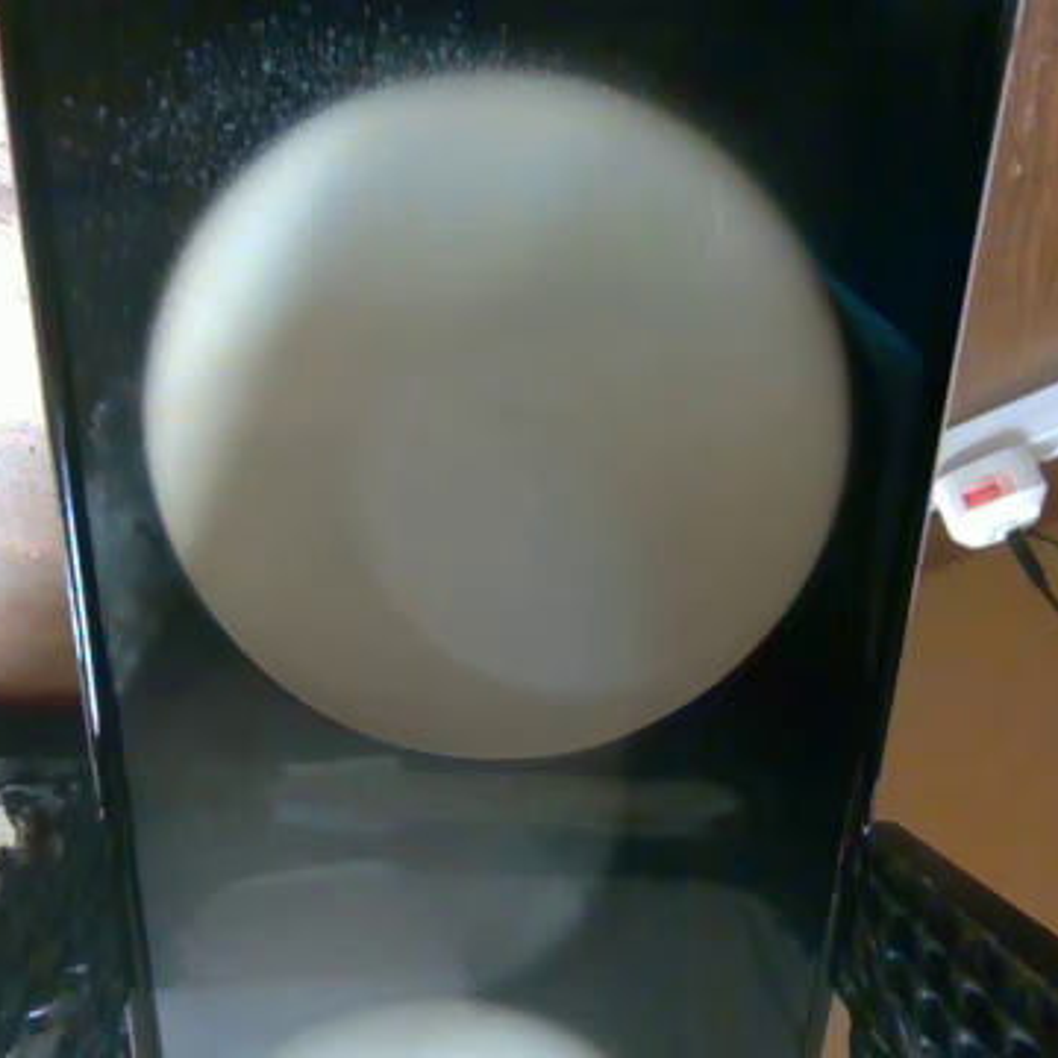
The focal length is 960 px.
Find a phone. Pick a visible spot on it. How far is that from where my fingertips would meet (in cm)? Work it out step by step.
Where the fingertips would meet: pixel (491, 868), depth ≈ 9.5 cm
Phone: pixel (574, 897), depth ≈ 9.3 cm
Forward = object depth - fingertip depth = 9.3 - 9.5 = -0.2 cm
Right of the fingertips ≈ 0.8 cm
Down from the fingertips ≈ 0.2 cm
Distance = √(forward² + right² + down²) = √((-0.2)² + 0.8² + 0.2²) = 0.8 cm
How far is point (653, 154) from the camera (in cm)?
7.1
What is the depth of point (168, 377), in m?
0.075
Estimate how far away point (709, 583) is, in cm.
8.2
